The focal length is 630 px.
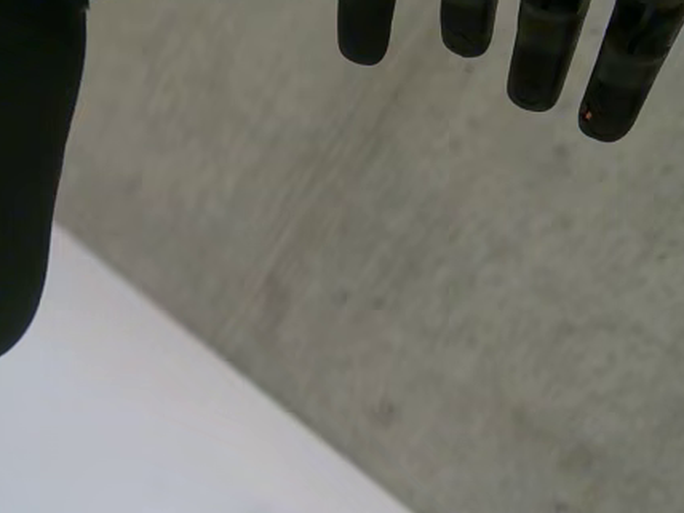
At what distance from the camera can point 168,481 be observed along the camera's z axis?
1.671 ft

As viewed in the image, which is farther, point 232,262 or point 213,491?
point 232,262

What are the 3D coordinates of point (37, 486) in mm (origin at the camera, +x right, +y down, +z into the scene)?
(-213, 161, 432)

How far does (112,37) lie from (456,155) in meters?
0.458

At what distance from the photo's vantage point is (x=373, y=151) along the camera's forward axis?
690mm

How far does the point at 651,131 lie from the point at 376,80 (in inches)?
11.05

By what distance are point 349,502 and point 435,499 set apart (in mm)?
107

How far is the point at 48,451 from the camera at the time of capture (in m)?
0.466

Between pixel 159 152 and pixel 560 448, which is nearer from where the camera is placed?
pixel 560 448

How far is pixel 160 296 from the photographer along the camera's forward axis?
0.777m

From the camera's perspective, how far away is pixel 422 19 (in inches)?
26.38

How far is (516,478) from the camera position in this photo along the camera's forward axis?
64.8 cm

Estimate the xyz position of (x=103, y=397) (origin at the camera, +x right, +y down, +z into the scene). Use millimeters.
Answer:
(-214, 126, 559)

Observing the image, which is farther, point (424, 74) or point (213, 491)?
point (424, 74)

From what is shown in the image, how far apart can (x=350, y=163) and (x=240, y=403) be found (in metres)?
0.289

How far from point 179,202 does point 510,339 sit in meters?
0.418

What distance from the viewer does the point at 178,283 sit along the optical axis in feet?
2.529

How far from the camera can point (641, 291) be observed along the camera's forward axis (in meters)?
0.608

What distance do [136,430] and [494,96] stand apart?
1.547 ft

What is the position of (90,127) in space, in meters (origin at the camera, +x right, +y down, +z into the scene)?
(-0.321, -0.165, 0.806)

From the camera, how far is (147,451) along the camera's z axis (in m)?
0.527
